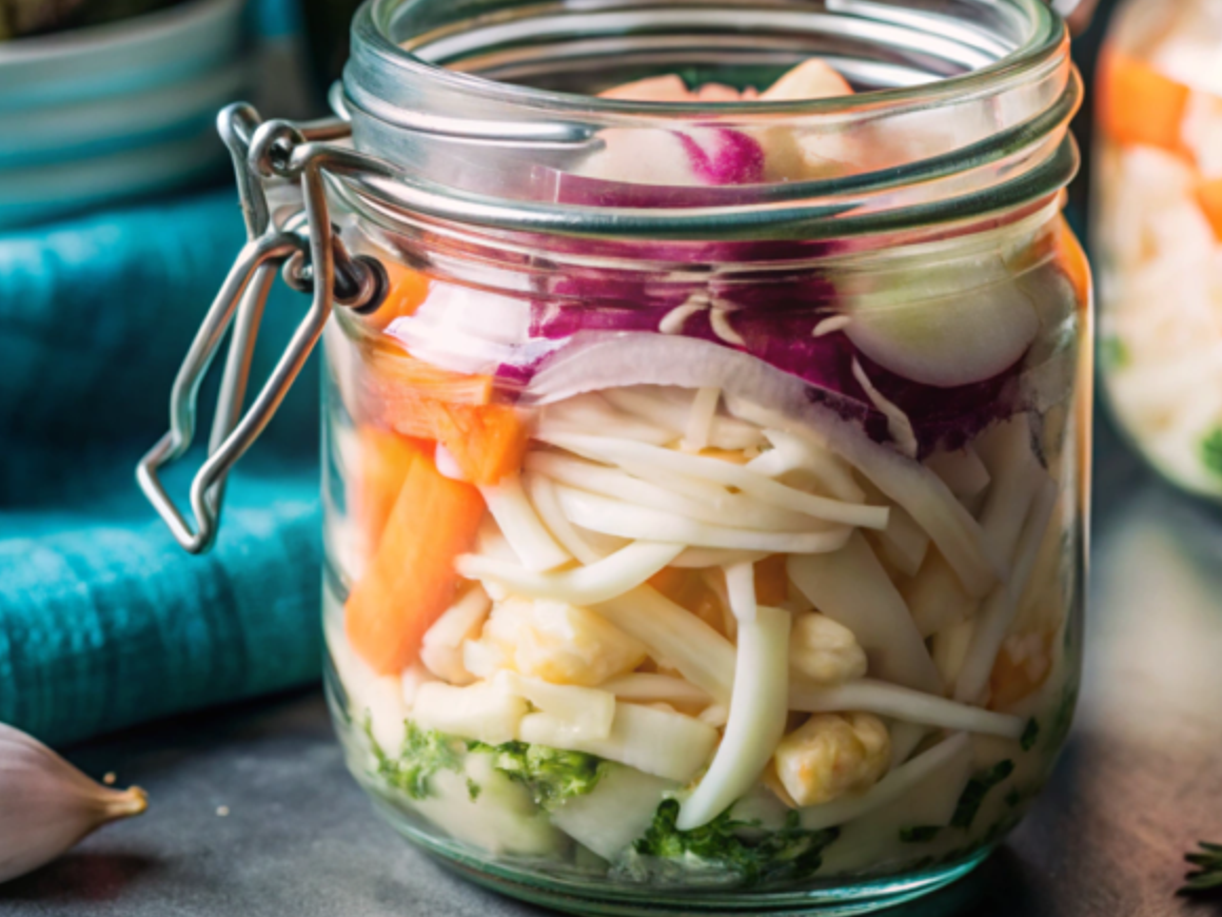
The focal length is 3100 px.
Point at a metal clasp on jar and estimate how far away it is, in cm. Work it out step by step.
Pixel: (247, 304)
Opposite edges: (182, 540), (321, 121)
Apparent size = √((321 - 182)² + (540 - 121)²) = 441 px
Actual size ≈ 5.4 cm
Distance = focal length · actual size / apparent size = 3100 · 5.4 / 441 = 38.0 cm
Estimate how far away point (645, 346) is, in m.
0.359
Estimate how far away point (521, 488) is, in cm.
36.6
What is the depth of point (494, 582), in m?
0.369
